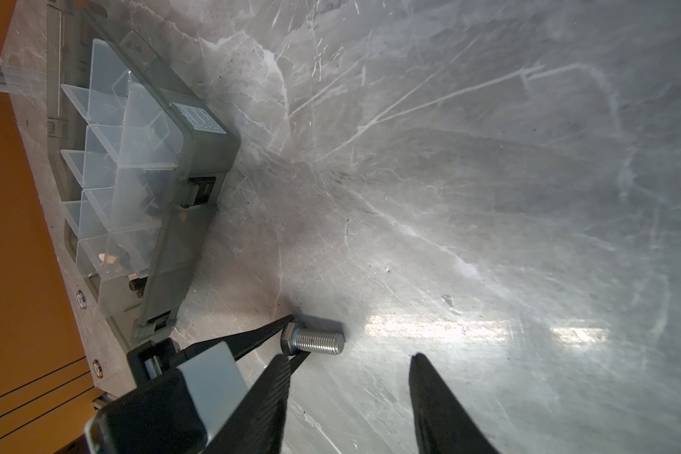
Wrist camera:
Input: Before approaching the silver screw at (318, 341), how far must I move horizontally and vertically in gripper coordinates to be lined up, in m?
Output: 0.023 m to the left, 0.084 m down.
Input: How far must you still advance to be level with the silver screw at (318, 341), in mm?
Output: 81 mm.
